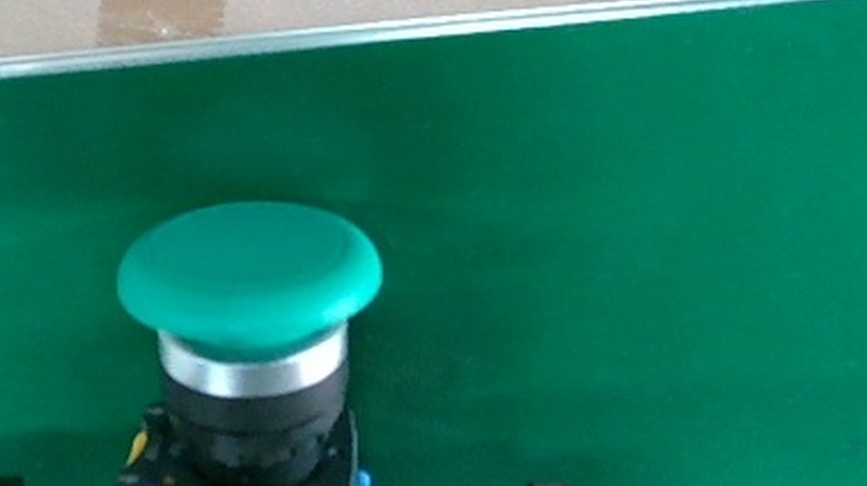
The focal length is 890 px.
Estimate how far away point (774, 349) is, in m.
0.15
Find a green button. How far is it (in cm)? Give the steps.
Pixel: (248, 280)
Edges: (117, 289), (378, 271)
Span in the image = sqrt((378 - 117)^2 + (289 - 271)^2) = 262 px
Actual span ≈ 3.9 cm
Depth = focal length * actual span / span in the image = 890 * 3.9 / 262 = 13.2 cm
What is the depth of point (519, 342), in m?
0.15
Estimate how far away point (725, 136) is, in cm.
14.3
